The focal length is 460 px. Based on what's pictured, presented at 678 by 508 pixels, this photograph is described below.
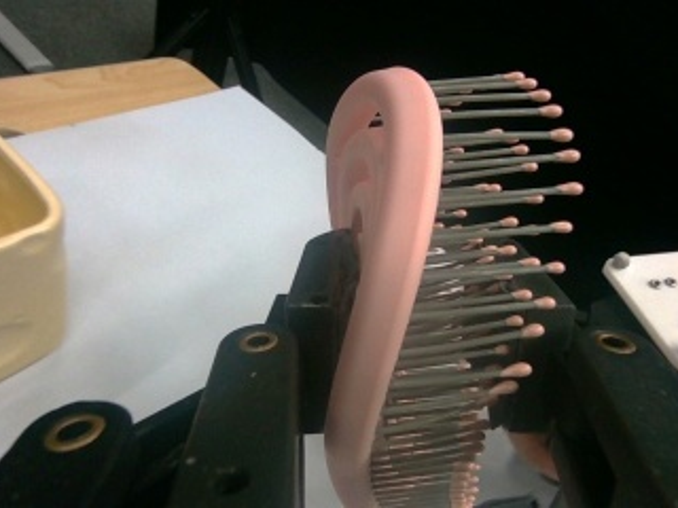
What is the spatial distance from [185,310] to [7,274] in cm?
13.4

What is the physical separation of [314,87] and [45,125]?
3.257 feet

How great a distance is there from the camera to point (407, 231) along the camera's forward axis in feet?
0.20

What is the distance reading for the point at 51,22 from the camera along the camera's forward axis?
60.36 inches

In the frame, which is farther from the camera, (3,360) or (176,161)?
(176,161)

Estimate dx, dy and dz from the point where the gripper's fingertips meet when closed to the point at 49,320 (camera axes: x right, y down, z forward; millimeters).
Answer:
(-167, 27, 136)

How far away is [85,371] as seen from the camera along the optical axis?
0.28m

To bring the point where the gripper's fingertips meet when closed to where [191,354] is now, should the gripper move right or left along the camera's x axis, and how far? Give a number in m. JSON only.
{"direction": "left", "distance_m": 0.113}

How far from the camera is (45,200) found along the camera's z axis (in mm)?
213

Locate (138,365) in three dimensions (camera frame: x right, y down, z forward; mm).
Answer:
(-124, 69, 293)

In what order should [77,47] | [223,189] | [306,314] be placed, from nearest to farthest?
[306,314] → [223,189] → [77,47]

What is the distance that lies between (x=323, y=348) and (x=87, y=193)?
350mm

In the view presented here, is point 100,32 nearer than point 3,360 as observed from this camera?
No

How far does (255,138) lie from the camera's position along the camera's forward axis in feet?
1.61

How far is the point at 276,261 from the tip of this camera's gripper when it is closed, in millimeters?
286

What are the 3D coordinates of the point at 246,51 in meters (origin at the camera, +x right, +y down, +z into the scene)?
(-0.284, -0.628, 1.442)

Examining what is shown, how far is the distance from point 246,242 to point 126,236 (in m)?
0.09

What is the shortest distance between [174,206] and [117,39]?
1540 millimetres

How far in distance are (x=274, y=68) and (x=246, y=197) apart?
113.0 centimetres

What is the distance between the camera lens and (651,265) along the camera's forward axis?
0.20 meters

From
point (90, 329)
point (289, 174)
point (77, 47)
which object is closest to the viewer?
point (90, 329)

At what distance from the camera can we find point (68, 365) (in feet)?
0.91

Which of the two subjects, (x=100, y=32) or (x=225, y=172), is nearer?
(x=225, y=172)

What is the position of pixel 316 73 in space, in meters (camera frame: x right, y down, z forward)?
(-0.060, -0.506, 1.289)

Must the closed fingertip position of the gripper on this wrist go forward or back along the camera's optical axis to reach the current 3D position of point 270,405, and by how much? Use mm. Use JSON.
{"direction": "back", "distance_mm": 53}

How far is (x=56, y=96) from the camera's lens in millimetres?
452

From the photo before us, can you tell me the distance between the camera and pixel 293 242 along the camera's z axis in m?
0.41
